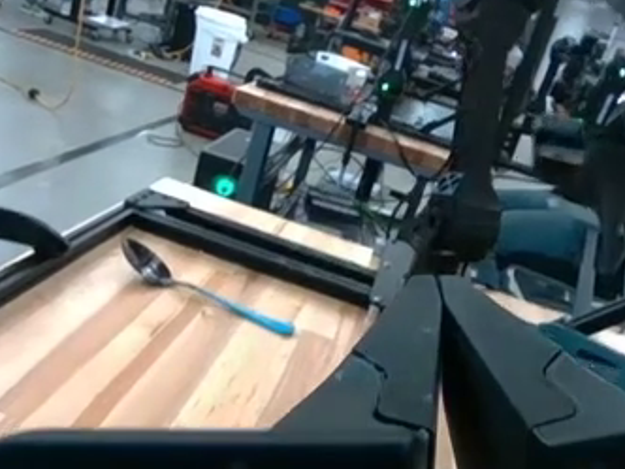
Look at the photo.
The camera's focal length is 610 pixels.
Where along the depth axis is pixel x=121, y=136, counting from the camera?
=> ~368.1cm
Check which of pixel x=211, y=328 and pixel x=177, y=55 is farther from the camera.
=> pixel x=177, y=55
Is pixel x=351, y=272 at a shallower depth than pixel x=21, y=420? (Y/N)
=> N
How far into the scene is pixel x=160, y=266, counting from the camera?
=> ~67.0cm
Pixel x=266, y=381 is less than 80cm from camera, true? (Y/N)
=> Y
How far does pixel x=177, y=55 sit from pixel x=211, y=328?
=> ~521.6cm
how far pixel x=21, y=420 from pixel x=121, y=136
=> ~342.7cm
